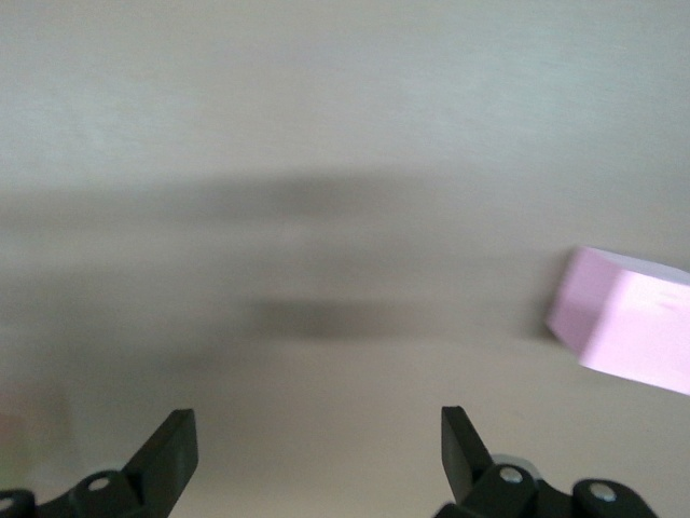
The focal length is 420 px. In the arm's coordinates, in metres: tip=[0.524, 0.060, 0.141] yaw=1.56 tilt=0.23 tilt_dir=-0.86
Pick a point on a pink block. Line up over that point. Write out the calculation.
Pink block: at (631, 329)
Where the gripper would land: (364, 290)
Gap right in the image: about 0.153 m
Gap up in the image: about 0.003 m
Image right, in the arm's axes = (cos(yaw), sin(yaw)) = (cos(1.56), sin(1.56)) = (0.011, 1.000)
Image up, in the arm's axes = (-sin(yaw), cos(yaw)) = (-1.000, 0.011)
Move = gap right * image right + gap up * image up = 0.153 * (0.011, 1.000) + 0.003 * (-1.000, 0.011) = (-0.001, 0.153) m
Goal = tip + move = (0.524, 0.060) + (-0.001, 0.153) = (0.523, 0.213) m
Length of the move = sqrt((-0.001)^2 + 0.153^2) = 0.153 m
Lined up before the move (within 0.02 m)? 0.153 >= 0.02, so no
